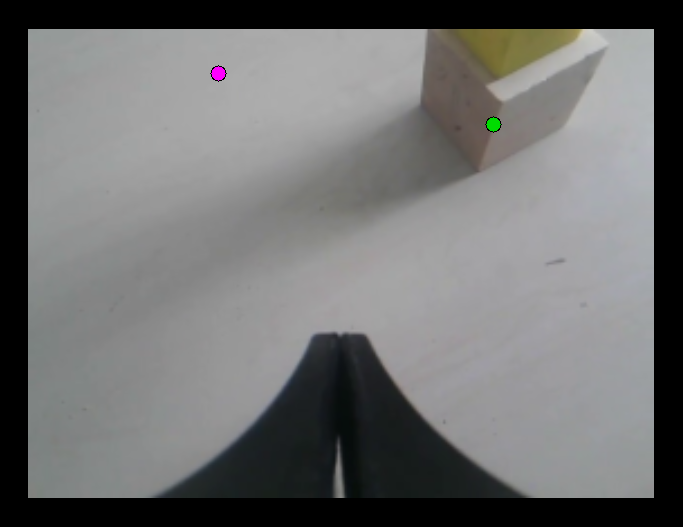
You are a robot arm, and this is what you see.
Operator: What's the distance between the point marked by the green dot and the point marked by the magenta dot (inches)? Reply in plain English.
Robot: Straight-line distance, the point marked by the green dot to the point marked by the magenta dot: 9.6 inches.
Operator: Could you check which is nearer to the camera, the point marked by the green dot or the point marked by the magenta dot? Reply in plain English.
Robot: The point marked by the green dot and the point marked by the magenta dot differ in depth, and the closer of them is the point marked by the green dot.
